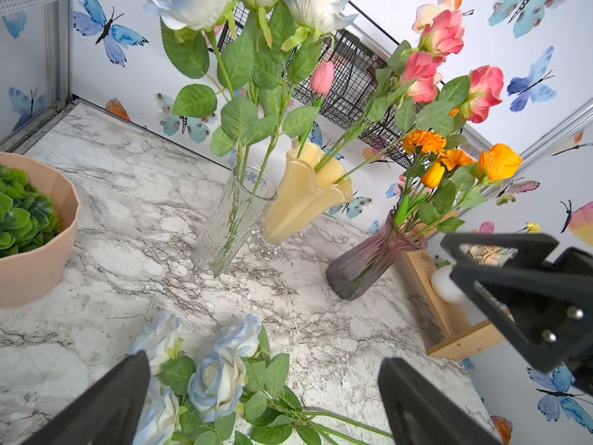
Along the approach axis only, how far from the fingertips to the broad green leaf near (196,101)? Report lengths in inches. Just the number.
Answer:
9.5
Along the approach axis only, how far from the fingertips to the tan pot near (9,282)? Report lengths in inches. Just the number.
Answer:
5.3
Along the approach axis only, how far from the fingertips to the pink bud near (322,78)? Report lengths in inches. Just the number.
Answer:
15.3
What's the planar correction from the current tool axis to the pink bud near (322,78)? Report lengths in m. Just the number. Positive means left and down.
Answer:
[-0.095, -0.106]
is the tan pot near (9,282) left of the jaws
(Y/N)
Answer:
Y
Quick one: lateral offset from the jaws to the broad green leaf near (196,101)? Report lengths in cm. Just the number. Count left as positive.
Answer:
7.2
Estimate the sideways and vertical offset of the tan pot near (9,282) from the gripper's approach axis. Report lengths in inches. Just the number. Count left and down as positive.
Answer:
[9.9, 2.7]
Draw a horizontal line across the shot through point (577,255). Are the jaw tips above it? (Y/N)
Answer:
N
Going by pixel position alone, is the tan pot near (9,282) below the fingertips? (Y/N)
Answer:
N
